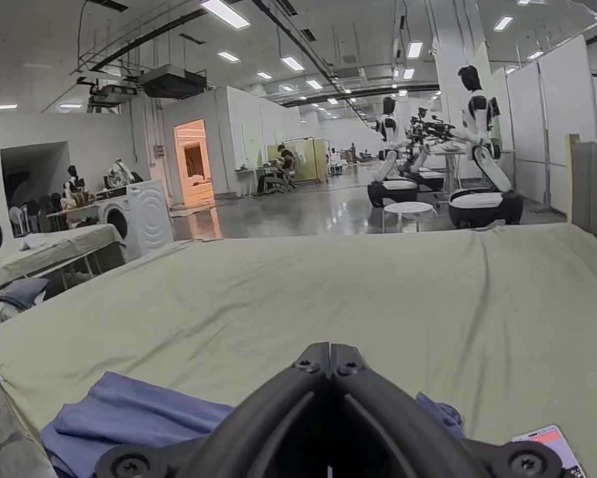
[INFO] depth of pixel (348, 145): 788 centimeters
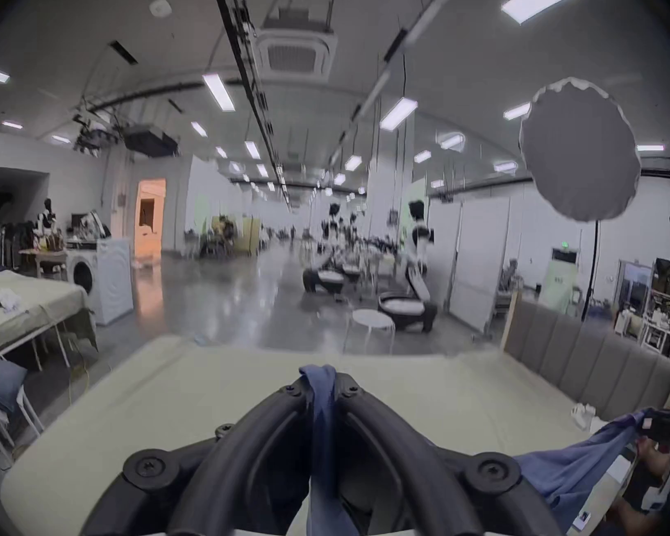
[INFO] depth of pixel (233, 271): 515 centimeters
